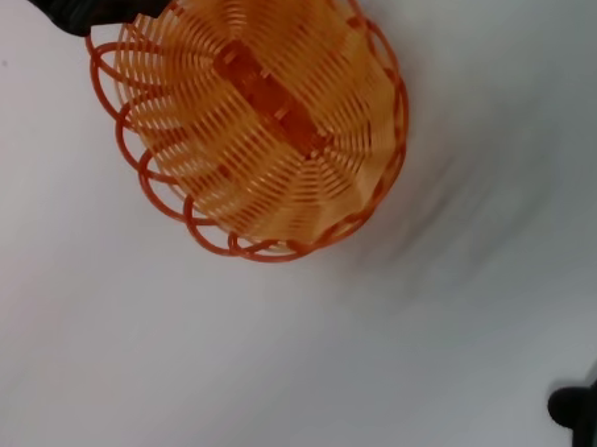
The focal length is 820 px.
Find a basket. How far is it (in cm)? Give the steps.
Position in the image: (261, 91)
Edge pixels: (127, 160), (370, 21)
Size in the image = sqrt((370 - 127)**2 + (160 - 21)**2) = 280 px
Physical size ~ 12.5 cm
Depth = focal length * physical size / size in the image = 820 * 12.5 / 280 = 36.6 cm
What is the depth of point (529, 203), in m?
0.34
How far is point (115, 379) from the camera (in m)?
0.37
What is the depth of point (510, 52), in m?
0.35
